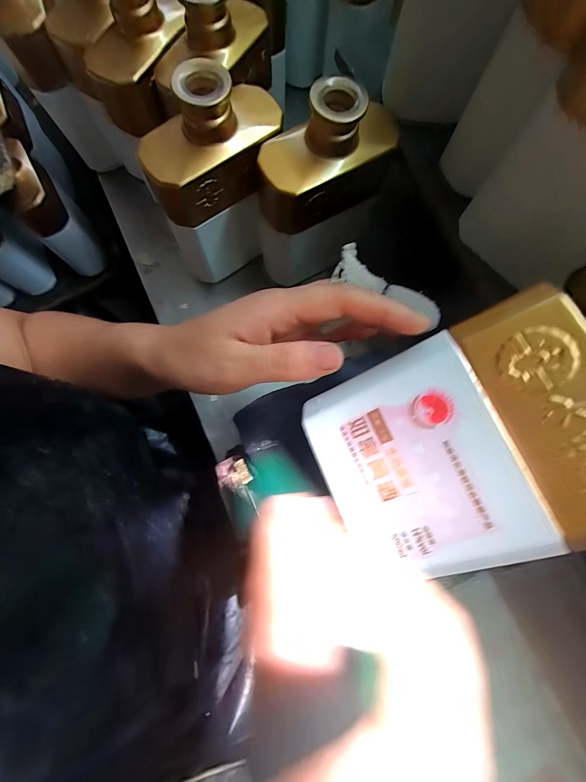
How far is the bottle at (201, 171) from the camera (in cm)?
27.1
